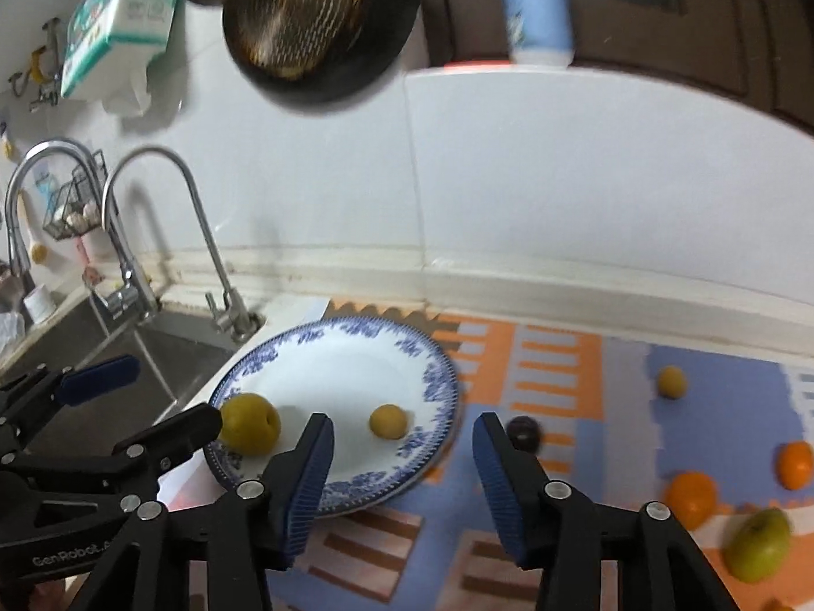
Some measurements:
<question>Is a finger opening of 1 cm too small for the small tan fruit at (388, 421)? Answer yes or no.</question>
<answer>Yes.</answer>
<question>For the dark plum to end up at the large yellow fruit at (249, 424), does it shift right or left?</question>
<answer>Left.</answer>
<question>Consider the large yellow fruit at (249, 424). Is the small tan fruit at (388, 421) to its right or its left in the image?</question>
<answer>Right.</answer>
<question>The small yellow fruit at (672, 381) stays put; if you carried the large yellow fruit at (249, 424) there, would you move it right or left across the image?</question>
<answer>Right.</answer>
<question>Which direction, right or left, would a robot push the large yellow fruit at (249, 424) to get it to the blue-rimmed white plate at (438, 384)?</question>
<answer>Right.</answer>
